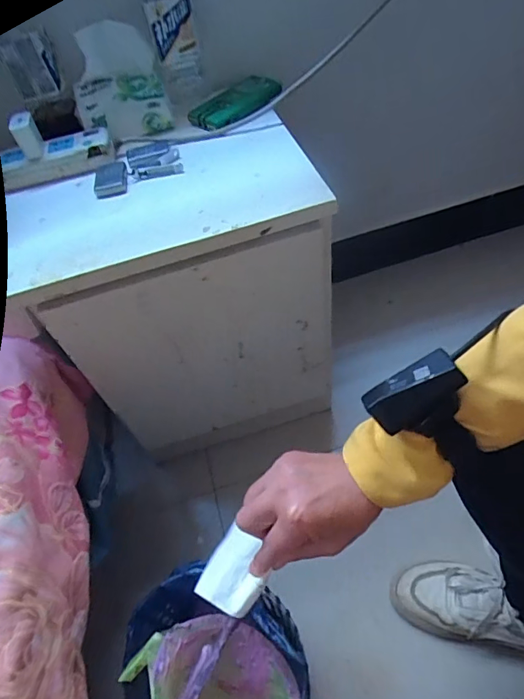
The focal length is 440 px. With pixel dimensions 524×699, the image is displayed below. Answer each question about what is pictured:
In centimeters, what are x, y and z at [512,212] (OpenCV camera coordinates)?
(63.3, -34.5, 111.6)

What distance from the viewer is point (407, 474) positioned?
0.339 metres

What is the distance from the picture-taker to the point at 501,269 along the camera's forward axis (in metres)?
1.099

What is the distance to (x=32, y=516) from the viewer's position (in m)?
0.439

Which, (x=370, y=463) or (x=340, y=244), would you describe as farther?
(x=340, y=244)

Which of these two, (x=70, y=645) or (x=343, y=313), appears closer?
(x=70, y=645)

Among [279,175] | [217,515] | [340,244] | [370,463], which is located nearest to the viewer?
[370,463]

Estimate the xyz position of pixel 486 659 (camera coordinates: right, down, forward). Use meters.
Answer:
(0.317, 0.438, 0.626)

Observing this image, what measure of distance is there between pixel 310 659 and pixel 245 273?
561 millimetres

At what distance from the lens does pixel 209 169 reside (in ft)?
1.830

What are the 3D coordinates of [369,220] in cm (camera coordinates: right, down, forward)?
(23.8, -28.6, 97.9)

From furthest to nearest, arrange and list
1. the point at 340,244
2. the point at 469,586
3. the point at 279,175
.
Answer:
the point at 340,244 > the point at 469,586 > the point at 279,175

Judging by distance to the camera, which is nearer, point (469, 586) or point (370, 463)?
point (370, 463)

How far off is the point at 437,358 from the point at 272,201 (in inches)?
10.51

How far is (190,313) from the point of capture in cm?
55.4

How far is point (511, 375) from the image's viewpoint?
31.4 cm

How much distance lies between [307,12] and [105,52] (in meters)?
0.261

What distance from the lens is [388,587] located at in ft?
2.241

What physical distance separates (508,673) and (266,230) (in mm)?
681

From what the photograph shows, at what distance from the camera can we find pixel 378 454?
34.7 centimetres

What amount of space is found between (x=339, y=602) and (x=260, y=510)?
43.9 cm

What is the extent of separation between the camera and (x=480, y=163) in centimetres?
94.6

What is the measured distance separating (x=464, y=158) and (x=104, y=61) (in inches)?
28.00
